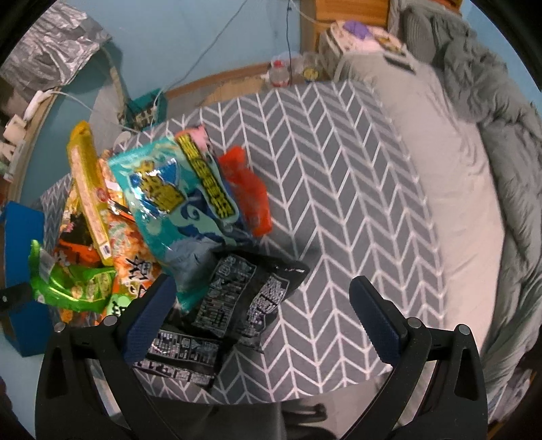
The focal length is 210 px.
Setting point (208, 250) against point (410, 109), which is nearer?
point (208, 250)

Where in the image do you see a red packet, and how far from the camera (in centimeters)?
(247, 190), 22.5 centimeters

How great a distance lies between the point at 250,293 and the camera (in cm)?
18.5

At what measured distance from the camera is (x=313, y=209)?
228mm

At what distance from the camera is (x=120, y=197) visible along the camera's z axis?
0.749 ft

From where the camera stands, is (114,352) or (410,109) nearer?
(114,352)

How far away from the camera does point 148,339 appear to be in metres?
0.070

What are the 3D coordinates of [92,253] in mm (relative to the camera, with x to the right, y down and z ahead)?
(-226, 46, 209)

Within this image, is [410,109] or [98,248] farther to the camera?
[410,109]

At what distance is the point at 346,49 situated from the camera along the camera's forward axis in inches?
23.75

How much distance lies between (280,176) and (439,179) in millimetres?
515

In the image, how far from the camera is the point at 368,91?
0.251 metres

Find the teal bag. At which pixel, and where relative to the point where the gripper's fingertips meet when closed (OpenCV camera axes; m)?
(180,203), offset (-0.078, -0.051, 0.057)

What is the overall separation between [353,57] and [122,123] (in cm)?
131.1

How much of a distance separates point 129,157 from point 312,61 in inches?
39.95

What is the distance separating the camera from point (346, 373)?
0.182 m

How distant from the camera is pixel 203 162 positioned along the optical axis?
19.1cm

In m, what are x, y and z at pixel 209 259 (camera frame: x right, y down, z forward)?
(-0.051, 0.039, 0.195)

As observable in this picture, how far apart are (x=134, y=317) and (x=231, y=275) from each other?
0.118 metres
